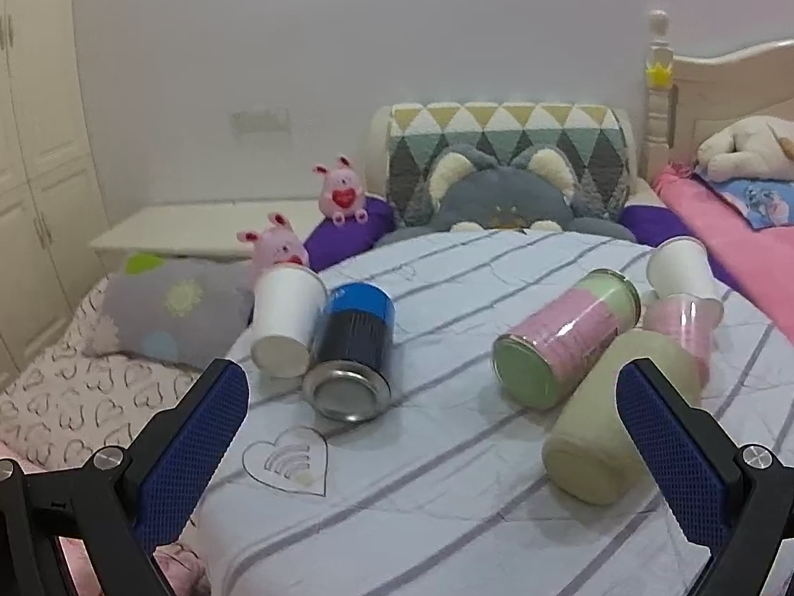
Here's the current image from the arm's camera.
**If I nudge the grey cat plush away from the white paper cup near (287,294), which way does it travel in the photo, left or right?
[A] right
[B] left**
A

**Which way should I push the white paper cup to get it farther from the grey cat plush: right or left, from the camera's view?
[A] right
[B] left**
B

